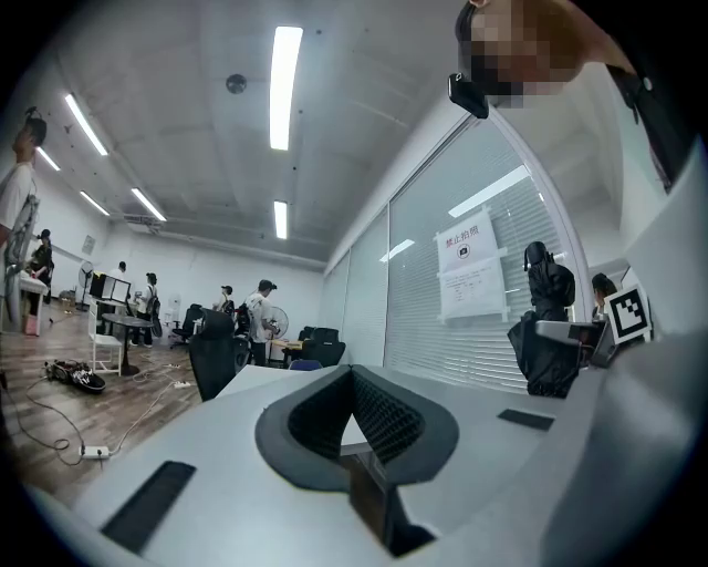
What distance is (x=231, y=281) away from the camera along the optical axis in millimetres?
3748

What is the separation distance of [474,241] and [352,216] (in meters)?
2.34

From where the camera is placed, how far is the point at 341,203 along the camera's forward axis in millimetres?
3146

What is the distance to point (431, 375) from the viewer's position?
2.402ft

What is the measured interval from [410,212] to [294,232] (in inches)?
146.35

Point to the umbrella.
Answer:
(544, 368)

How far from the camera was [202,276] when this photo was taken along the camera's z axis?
3.47 meters

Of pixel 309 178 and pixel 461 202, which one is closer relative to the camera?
pixel 461 202

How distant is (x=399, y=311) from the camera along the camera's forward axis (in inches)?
43.49

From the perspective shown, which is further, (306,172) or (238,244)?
(238,244)

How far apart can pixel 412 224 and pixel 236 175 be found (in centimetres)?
344.5

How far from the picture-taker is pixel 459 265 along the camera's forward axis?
0.69 metres

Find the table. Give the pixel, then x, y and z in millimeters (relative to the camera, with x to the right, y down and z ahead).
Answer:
(248, 377), at (-712, 636, 936)

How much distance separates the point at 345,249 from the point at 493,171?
2337 mm

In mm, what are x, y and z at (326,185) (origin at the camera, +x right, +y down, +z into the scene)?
(-481, -1780, 2759)

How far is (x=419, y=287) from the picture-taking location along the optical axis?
956mm

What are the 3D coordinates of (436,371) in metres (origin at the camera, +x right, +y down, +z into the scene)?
(0.408, 0.434, 0.717)

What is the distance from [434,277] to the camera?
85.3 cm

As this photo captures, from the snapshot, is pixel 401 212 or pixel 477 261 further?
pixel 401 212
